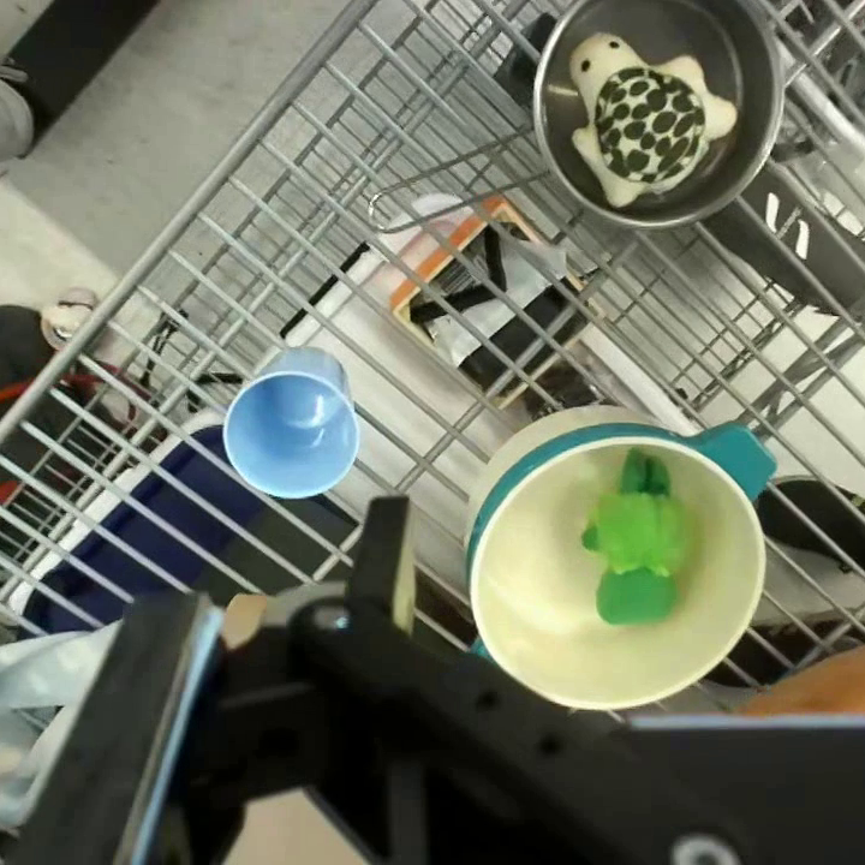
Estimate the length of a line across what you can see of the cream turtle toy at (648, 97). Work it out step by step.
Actual size ≈ 5.5 cm
Endpoints: (580, 154), (695, 59)
Size in the image = √((695 − 580)² + (154 − 59)²) = 149 px
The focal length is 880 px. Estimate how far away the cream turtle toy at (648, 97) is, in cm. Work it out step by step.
Distance from the camera = focal length × actual size ÷ size in the image = 880 × 5.5 ÷ 149 = 32.5 cm
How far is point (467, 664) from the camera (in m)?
0.095
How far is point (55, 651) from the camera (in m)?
0.385
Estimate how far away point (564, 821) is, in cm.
7.4
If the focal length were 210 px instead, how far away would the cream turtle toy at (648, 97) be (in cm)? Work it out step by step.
Distance from the camera = focal length × actual size ÷ size in the image = 210 × 5.5 ÷ 149 = 7.8 cm
